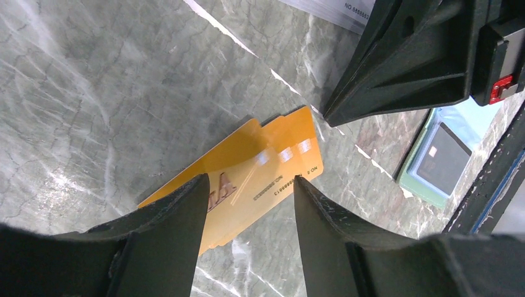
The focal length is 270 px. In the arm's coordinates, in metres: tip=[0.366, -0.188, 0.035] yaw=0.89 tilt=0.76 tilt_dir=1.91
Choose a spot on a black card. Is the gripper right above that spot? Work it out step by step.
Black card: pixel (447, 154)
Going straight down, the gripper lands at: (236, 169)
Offset right in the picture ≈ 0.222 m
Offset up in the picture ≈ -0.015 m, after correcting for the viewing angle (in raw pixels, the point is above the landing spot)
Picture right, in the arm's axes = (cos(yaw), sin(yaw)) = (cos(0.89), sin(0.89)) = (0.629, 0.777)
Picture up, in the arm's axes = (-sin(yaw), cos(yaw)) = (-0.777, 0.629)
Move = offset right × picture right + offset up × picture up = 0.222 × (0.629, 0.777) + (-0.015) × (-0.777, 0.629) = (0.151, 0.163) m
New position = tip + move = (0.366, -0.188) + (0.151, 0.163) = (0.517, -0.025) m
Length of the move = √(0.151² + 0.163²) = 0.222 m
Lined up (within 0.02 m)? 0.222 ≥ 0.02, so no
